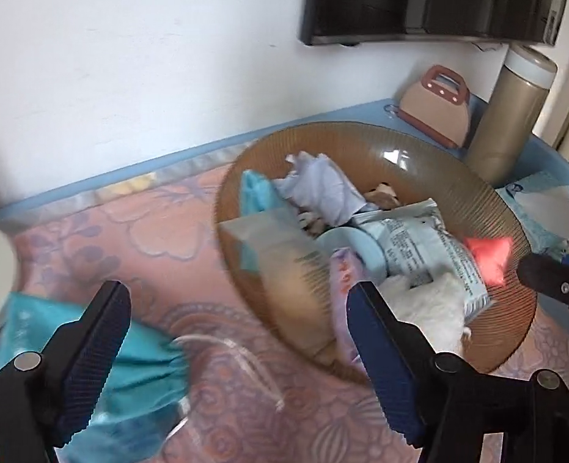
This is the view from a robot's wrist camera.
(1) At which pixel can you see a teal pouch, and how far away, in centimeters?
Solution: 129,367, 21.0 centimetres
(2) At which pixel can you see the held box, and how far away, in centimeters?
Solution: not visible
